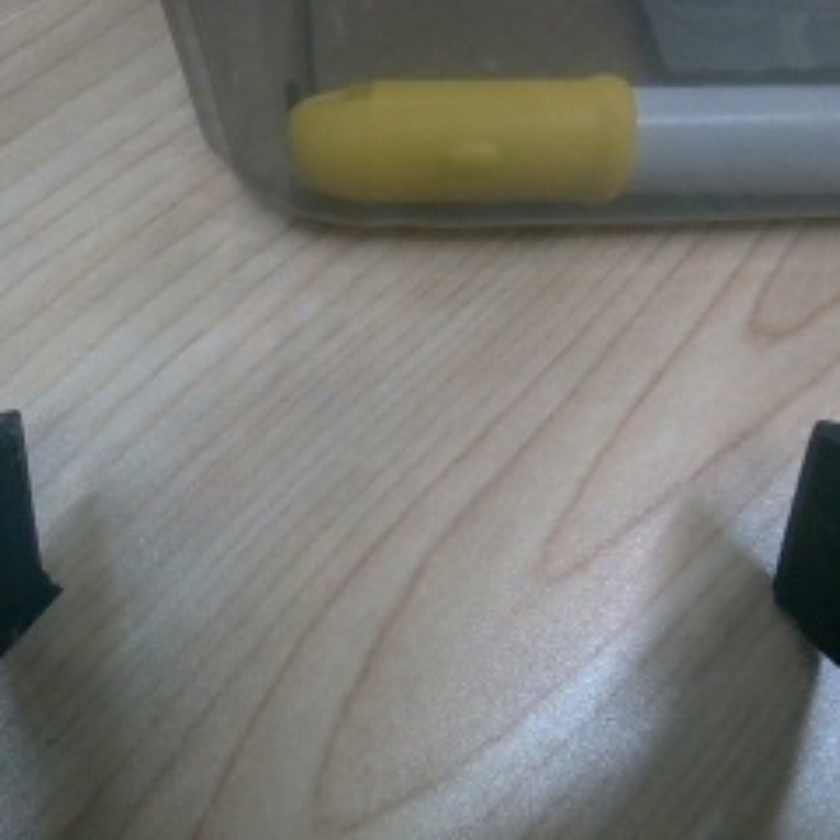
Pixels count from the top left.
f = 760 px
The estimated length of the yellow marker at column 393, row 141 is 4.7 centimeters.
Edge to edge, the yellow marker at column 393, row 141 spans 1.6 centimeters.
From the lens, the yellow marker at column 393, row 141 is about 10.3 centimeters away.
